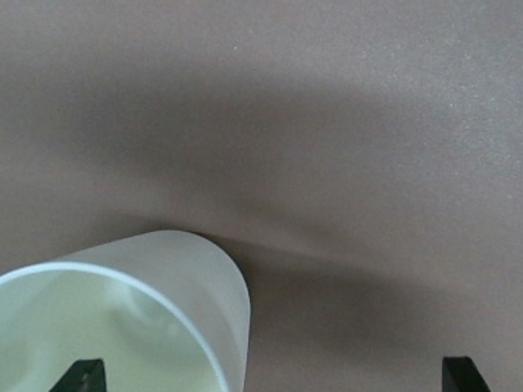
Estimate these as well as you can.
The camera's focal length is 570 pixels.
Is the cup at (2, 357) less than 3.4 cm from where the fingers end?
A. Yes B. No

B

